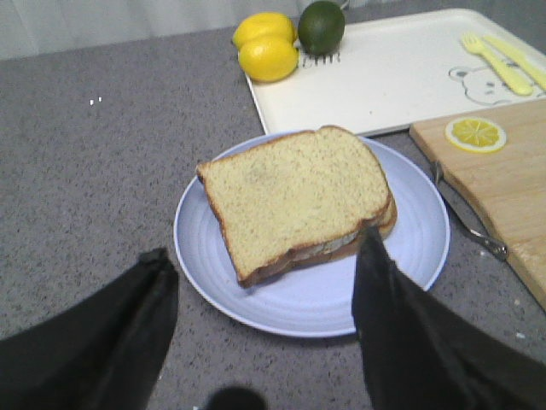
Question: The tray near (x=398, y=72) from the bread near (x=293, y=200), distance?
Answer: 0.313m

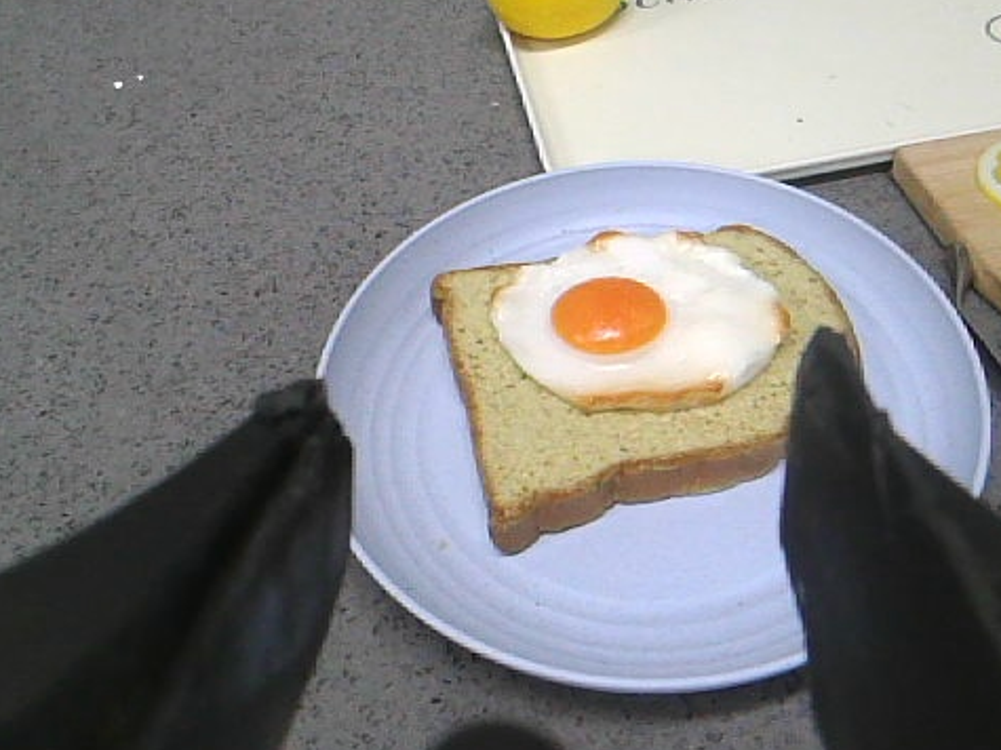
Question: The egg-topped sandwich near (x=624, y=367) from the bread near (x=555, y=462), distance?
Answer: 0.040m

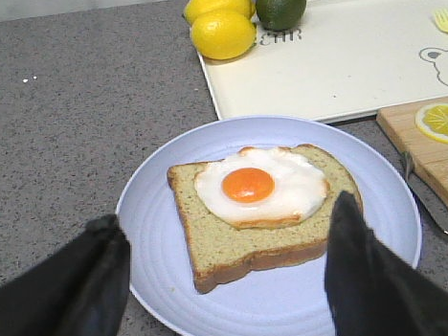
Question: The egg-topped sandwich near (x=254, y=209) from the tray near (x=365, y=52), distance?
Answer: 0.311m

